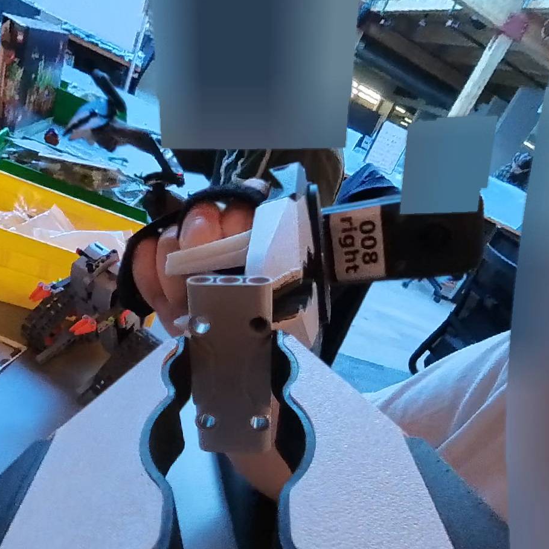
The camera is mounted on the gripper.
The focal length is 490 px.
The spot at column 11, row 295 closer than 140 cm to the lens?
yes

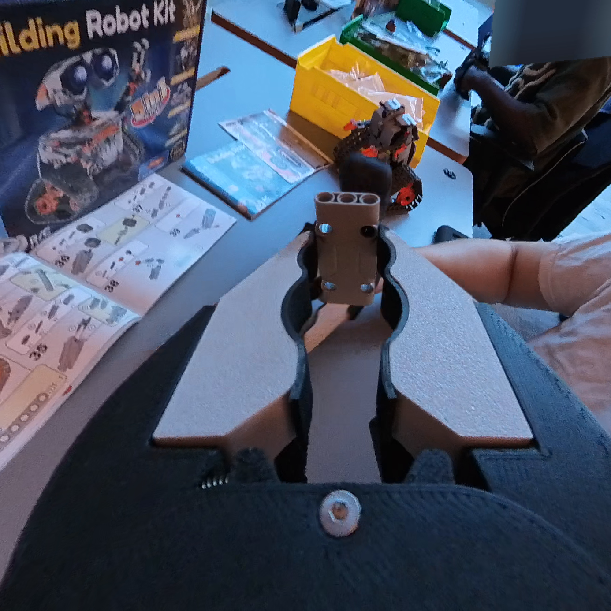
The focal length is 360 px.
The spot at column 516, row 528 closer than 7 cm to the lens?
yes

